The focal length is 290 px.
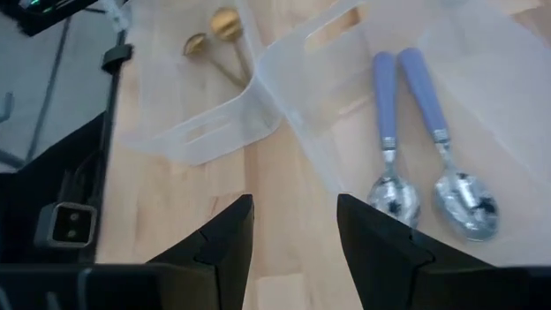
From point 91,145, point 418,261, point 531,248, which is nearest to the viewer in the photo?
point 418,261

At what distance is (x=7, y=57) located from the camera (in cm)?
219.4

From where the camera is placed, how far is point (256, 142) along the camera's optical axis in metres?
0.297

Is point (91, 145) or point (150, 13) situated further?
point (150, 13)

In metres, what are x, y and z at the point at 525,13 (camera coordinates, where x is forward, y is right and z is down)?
(0.239, 0.210, -0.119)

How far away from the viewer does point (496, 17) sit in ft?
0.808

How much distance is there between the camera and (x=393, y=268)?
69 mm

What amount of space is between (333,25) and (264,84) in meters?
0.132

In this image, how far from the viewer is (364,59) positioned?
0.921 feet

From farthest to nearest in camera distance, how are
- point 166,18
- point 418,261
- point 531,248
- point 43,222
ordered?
point 166,18 > point 43,222 > point 531,248 > point 418,261

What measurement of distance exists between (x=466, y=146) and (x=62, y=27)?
8.646ft

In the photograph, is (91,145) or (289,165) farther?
(91,145)

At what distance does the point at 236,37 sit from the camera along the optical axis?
0.355 meters

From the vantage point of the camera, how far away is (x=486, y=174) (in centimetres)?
21.1

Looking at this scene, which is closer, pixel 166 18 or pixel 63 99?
pixel 166 18

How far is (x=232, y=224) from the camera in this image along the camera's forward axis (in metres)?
0.076

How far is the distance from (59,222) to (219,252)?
32.7 cm

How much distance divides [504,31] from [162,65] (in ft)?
1.267

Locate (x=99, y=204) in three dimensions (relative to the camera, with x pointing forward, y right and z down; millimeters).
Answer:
(349, -217, 61)

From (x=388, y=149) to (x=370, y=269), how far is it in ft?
0.570

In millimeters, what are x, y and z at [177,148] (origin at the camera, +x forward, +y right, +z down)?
(277, -96, -6)

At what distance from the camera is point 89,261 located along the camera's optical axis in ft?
1.071

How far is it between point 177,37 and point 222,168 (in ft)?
0.735
